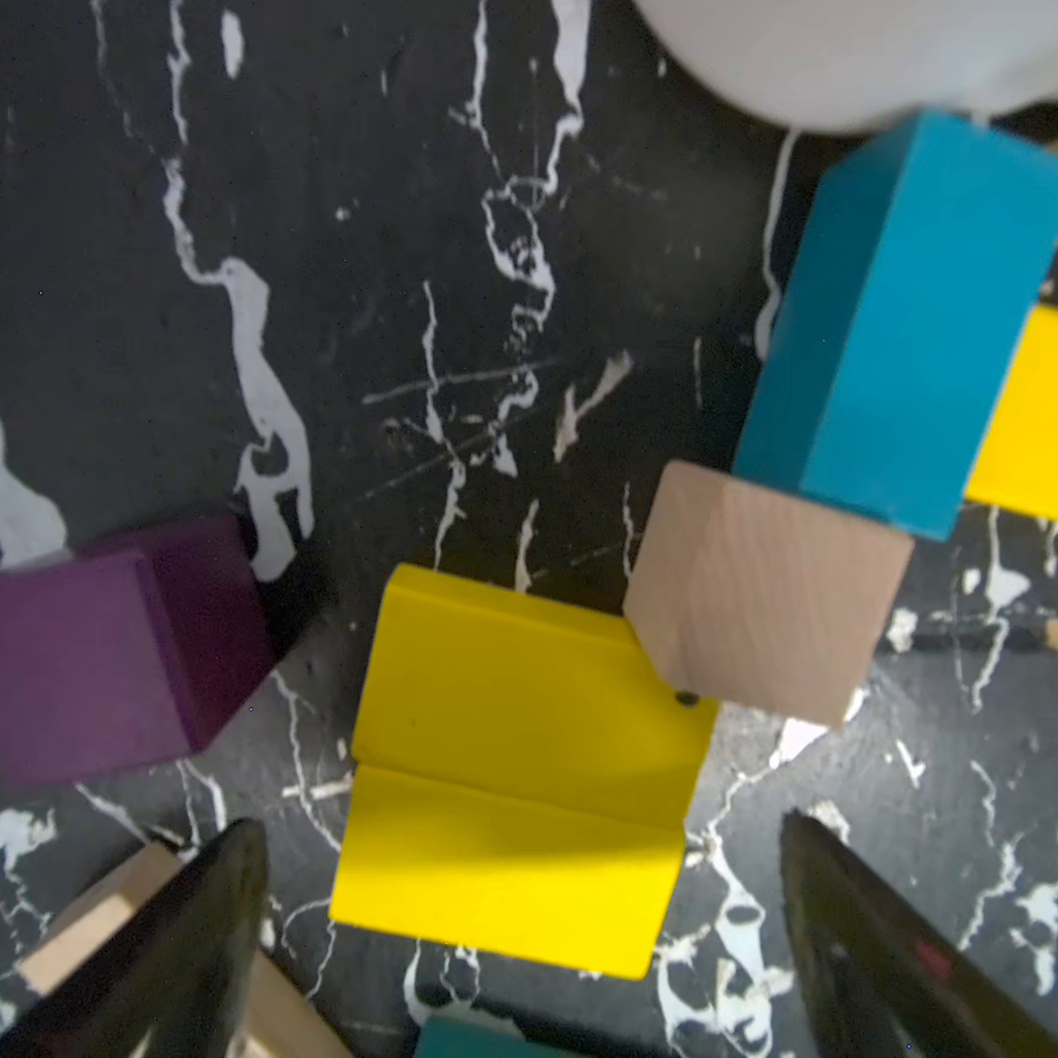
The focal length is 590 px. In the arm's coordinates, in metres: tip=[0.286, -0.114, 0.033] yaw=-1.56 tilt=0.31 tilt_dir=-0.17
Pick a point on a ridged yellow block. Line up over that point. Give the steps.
Ridged yellow block: at (517, 779)
Spot straight below the gripper: (526, 815)
Gap right in the picture ≈ -0.001 m
Gap up in the picture ≈ 0.006 m
Picture right, in the arm's axes = (cos(yaw), sin(yaw)) = (cos(-1.56), sin(-1.56)) = (0.011, -1.000)
Picture up, in the arm's axes = (-sin(yaw), cos(yaw)) = (1.000, 0.011)
Move = gap right * picture right + gap up * picture up = -0.001 * (0.011, -1.000) + 0.006 * (1.000, 0.011) = (0.006, 0.001) m
Goal = tip + move = (0.286, -0.114) + (0.006, 0.001) = (0.292, -0.113) m
Distance to move = sqrt(0.006^2 + 0.001^2) = 0.006 m
Lined up before the move (within 0.02 m)? 0.006 < 0.02, so yes
